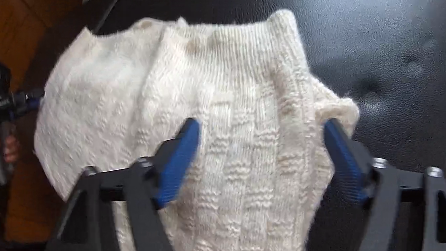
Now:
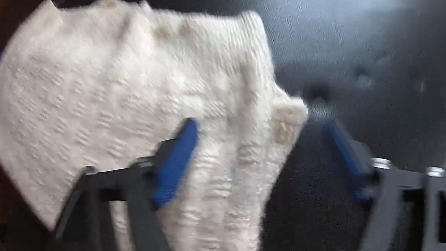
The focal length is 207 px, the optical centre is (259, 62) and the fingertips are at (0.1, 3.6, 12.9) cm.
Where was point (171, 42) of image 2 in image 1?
[201, 55]
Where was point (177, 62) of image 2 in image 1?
[208, 75]
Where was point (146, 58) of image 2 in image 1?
[178, 73]
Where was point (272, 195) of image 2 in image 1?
[323, 203]
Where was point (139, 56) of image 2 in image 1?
[171, 72]
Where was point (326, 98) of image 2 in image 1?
[379, 92]
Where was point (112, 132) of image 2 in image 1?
[149, 148]
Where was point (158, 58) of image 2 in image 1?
[189, 72]
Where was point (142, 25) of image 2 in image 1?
[174, 41]
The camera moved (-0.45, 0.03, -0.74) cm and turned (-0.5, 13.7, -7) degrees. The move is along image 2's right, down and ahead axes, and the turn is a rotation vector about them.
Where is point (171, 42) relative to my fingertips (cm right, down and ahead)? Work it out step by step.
In image 1: (201, 55)
Lens distortion: too large to triangulate
Depth by eye ≈ 19.7 cm
Right of the camera ≈ -9.1 cm
Down from the camera ≈ -2.1 cm
Offset = (right, down, depth) − fingertips = (-9.1, -2.1, 19.7) − (0.1, 3.6, 12.9) = (-9.2, -5.7, 6.8) cm
Between the fingers? no
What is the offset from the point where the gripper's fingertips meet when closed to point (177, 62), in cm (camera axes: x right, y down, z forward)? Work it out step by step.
In image 1: (208, 75)
Lens distortion: too large to triangulate
Depth by eye ≈ 18.5 cm
Right of the camera ≈ -7.8 cm
Down from the camera ≈ 0.0 cm
Offset = (right, down, depth) − fingertips = (-7.8, 0.0, 18.5) − (0.1, 3.6, 12.9) = (-7.9, -3.6, 5.6) cm
Between the fingers? no
